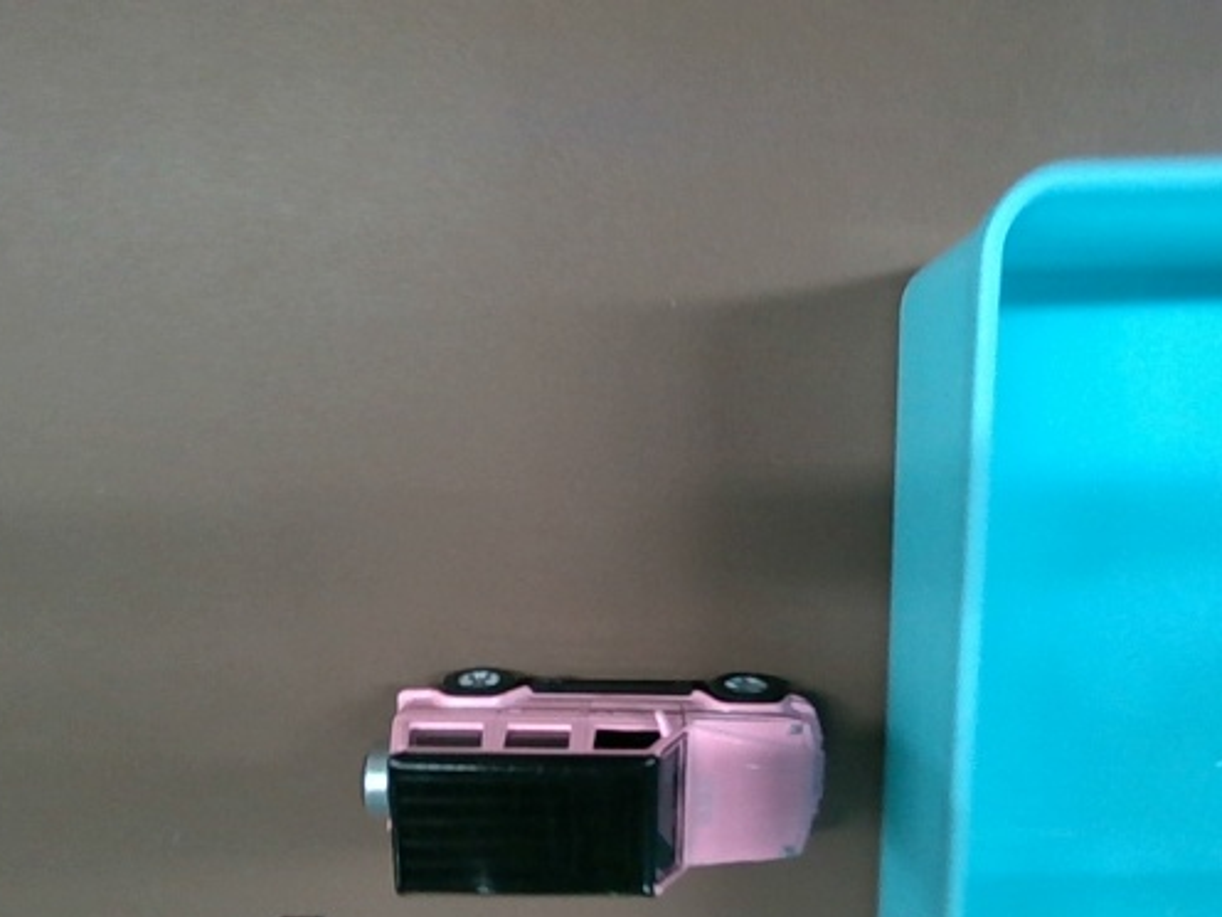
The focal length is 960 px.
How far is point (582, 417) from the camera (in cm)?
27.7
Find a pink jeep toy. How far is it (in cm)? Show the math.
Pixel: (516, 782)
Opposite edges: (363, 781), (821, 781)
Size in the image = 821 - 363 = 458 px
Physical size ~ 13.1 cm
Distance = focal length * physical size / size in the image = 960 * 13.1 / 458 = 27.5 cm
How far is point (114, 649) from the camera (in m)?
0.29
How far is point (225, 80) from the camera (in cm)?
25.2
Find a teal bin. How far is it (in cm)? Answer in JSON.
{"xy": [1173, 716], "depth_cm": 30.4}
